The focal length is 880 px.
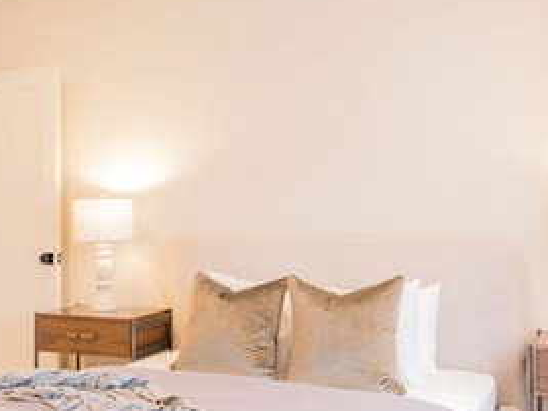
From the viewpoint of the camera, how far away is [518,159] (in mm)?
4375

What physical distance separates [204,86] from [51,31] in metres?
1.12

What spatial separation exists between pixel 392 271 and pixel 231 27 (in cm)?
162

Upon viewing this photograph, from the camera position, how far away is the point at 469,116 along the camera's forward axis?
14.6 ft

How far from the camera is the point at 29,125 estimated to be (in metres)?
5.25

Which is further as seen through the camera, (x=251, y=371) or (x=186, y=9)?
(x=186, y=9)

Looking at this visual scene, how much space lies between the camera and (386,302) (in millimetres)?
3837

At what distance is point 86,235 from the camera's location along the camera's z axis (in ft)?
15.7

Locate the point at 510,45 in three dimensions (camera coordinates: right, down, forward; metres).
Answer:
(1.13, -0.77, 4.39)

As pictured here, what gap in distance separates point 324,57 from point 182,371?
184cm

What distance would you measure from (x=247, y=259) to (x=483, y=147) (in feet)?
4.36

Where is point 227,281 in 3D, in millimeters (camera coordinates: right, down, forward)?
(-244, 389, 4492)

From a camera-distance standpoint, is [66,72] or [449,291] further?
[66,72]

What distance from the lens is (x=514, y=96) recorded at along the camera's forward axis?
439 cm

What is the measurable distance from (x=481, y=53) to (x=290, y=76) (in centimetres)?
99

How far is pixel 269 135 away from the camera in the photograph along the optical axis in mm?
4826

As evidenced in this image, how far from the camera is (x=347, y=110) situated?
4.67 meters

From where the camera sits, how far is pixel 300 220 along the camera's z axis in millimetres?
4751

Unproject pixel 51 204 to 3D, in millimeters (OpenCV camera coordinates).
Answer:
(-1348, -6, 5209)

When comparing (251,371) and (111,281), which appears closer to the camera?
(251,371)

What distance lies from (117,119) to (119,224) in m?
0.73
